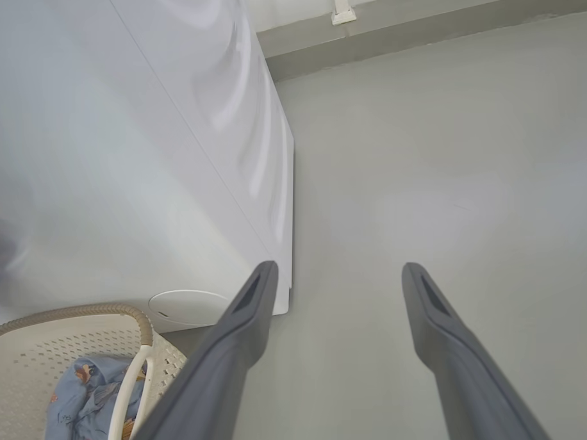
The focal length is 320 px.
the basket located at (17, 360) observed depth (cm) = 42.8
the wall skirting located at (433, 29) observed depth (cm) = 75.9
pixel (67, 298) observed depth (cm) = 38.0
